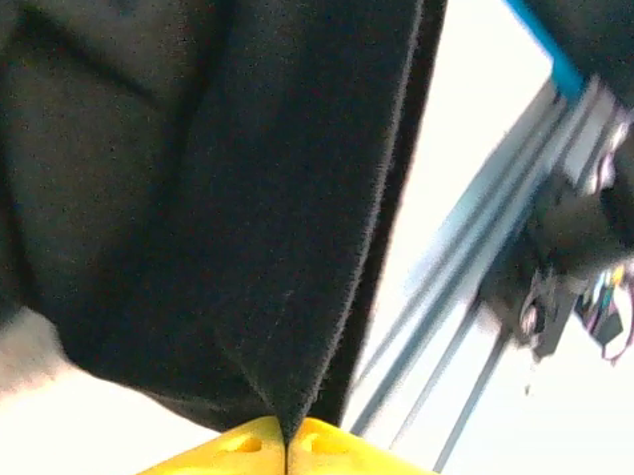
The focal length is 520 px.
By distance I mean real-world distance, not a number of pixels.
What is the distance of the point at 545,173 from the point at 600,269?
0.432 ft

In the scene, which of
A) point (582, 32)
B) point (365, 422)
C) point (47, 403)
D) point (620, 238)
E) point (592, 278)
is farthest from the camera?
point (582, 32)

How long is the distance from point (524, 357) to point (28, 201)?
0.320 m

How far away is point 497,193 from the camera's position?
1.413ft

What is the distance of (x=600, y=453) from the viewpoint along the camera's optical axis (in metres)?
0.368

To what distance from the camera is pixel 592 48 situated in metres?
0.615

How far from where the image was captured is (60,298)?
0.623 ft

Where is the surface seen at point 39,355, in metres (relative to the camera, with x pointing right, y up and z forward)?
(-0.111, -0.047, 0.196)

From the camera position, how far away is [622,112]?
630mm

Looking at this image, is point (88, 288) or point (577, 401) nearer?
point (88, 288)

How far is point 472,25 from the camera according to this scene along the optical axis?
1.723 feet

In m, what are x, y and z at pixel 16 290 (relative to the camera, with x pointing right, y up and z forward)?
(-0.117, -0.021, 0.193)

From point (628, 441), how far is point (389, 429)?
23.2 centimetres

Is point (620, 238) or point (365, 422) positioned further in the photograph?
point (620, 238)

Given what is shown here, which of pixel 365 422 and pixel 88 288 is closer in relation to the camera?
pixel 88 288

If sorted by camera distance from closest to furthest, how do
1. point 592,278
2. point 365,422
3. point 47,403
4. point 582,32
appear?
point 47,403 < point 365,422 < point 592,278 < point 582,32

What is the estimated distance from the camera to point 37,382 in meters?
0.192

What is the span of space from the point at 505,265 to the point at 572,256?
4.7 centimetres

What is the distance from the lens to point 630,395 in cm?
41.7

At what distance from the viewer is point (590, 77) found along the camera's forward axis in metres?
0.630

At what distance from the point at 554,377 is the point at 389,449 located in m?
0.167

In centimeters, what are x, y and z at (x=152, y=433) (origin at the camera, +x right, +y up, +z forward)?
(-6.9, -8.2, 20.8)

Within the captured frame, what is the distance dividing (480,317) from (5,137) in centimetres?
29.5
